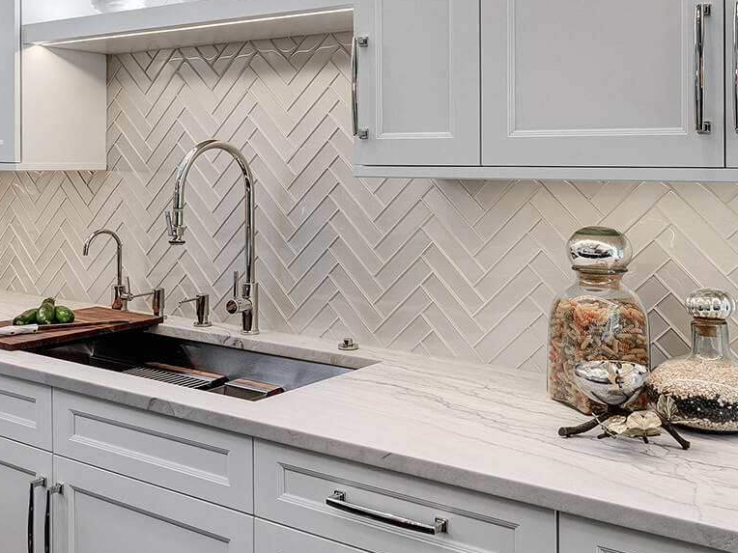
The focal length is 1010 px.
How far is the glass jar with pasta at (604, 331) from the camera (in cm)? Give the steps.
Edges: (589, 226), (586, 414)
Actual span: about 35.8 cm
Span in the image = sqrt((589 - 586)^2 + (414 - 226)^2) = 188 px
Distance from the camera = focal length * actual span / span in the image = 1010 * 35.8 / 188 = 192.3 cm
